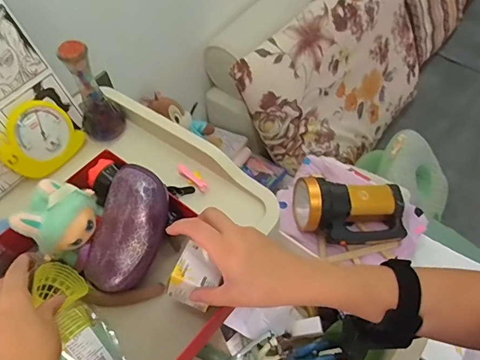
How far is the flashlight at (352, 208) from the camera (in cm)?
72.8
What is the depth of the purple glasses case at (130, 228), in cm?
47.3
